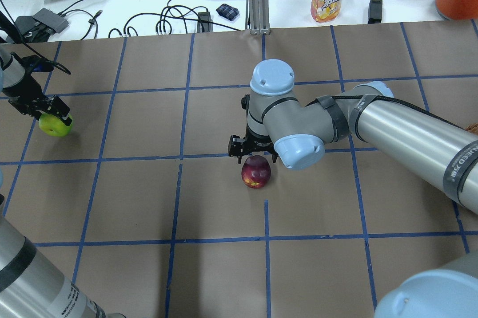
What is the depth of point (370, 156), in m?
0.863
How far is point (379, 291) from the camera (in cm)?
72.1
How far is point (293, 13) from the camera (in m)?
1.212
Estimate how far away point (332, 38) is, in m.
1.044
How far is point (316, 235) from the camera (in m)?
0.783
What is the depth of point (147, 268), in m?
0.771
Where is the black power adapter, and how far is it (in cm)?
(208, 27), 116.6 cm
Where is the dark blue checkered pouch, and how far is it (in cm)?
(230, 13), 121.0 cm
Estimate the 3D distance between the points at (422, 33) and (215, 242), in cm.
94.5
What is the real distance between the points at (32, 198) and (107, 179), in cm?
21.3
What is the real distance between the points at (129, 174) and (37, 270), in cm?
49.4
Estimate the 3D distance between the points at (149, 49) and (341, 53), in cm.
65.7
